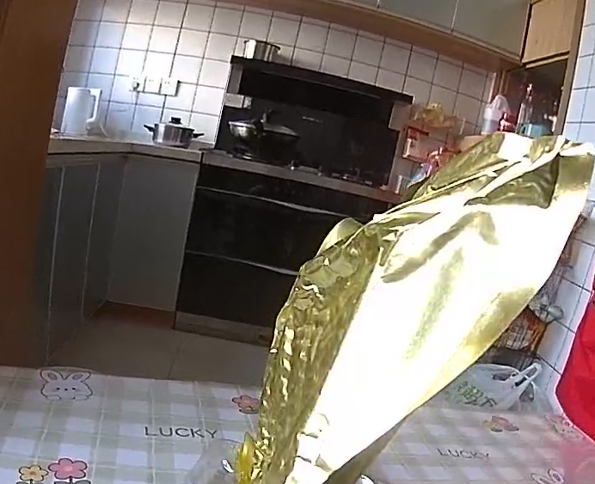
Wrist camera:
Which is farther from the spot the photo was taken from, the surface at x=89, y=274 or the crumpled gold foil bag at x=417, y=305?
the surface at x=89, y=274
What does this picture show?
A shiny gold foil bag stands over a table with a checked, cartoon-print cover, with a tiled kitchen and a black stove in the background.
Estimate how far the crumpled gold foil bag at x=417, y=305 lies from the surface at x=183, y=156 in the physical scene.
2.19 m
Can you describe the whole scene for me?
In the foreground, a large crumpled gold foil bag catches bright light above a table covered in a pale checked cloth printed with bunnies, flowers and the word LUCKY. Behind it is a kitchen with white tiled walls, grey cabinets and a black stove unit with a pan on top, plus a metal pot and a white jug-like item on the counter to the left. On the right there are cluttered shelves, a plastic bag and a bit of something red at the edge.
